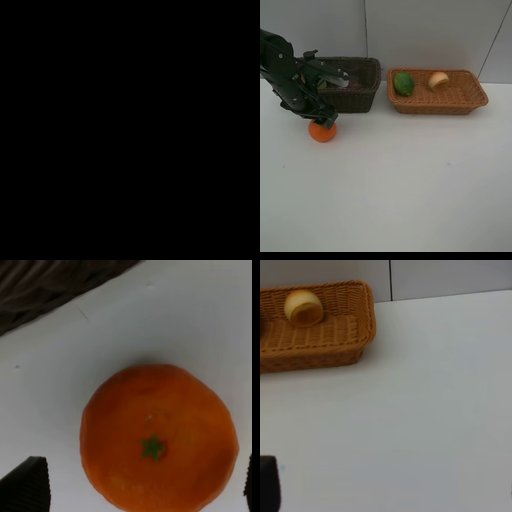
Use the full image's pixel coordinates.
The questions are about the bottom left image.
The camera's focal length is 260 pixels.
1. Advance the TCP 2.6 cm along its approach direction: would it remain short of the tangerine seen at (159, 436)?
no
